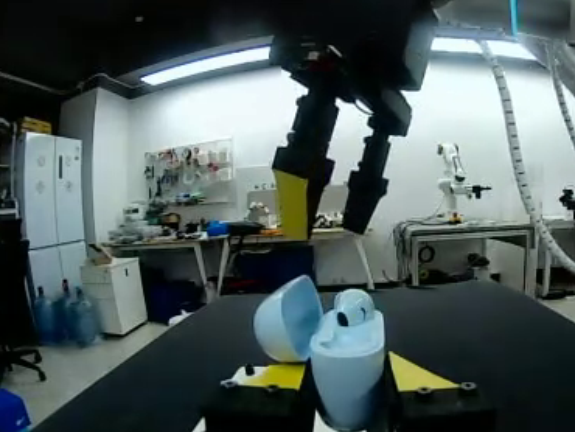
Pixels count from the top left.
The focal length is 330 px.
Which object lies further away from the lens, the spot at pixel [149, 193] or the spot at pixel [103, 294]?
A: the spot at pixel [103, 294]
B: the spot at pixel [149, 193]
B

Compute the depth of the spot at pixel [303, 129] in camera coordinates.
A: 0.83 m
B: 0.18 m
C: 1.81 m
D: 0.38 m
B

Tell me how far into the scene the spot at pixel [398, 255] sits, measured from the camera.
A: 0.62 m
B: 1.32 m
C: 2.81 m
C

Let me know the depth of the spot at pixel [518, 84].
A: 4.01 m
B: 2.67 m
B

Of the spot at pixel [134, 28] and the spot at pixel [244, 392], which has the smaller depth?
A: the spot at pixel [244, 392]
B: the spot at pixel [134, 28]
A

